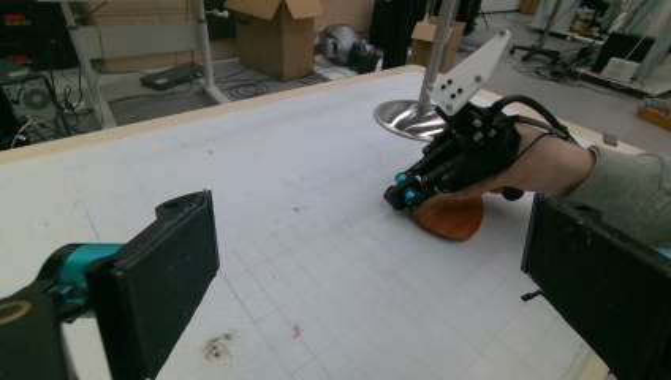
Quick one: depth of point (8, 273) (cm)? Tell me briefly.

About 27.2 centimeters.

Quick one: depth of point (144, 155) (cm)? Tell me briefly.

About 41.9 centimeters.

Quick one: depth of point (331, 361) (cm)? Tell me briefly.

About 23.7 centimeters.

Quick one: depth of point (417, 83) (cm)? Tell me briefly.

About 70.8 centimeters.

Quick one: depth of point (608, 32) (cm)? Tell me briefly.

About 313.3 centimeters.

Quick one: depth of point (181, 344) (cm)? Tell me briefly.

About 23.8 centimeters.

